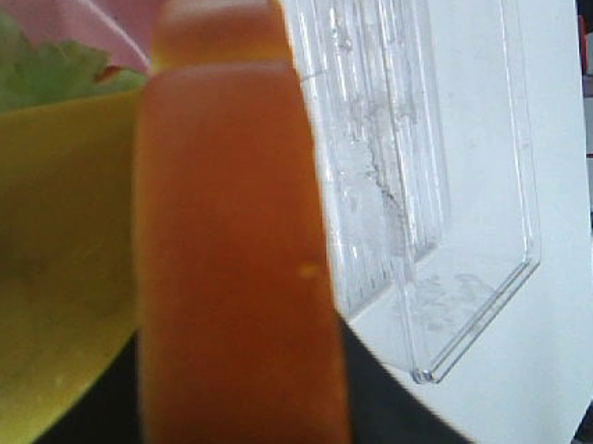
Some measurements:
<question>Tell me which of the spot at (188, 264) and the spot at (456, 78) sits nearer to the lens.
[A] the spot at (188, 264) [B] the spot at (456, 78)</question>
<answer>[A]</answer>
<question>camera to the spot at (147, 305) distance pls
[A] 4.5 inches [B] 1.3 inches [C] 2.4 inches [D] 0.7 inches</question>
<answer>[C]</answer>
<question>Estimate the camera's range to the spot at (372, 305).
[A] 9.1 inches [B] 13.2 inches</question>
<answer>[B]</answer>
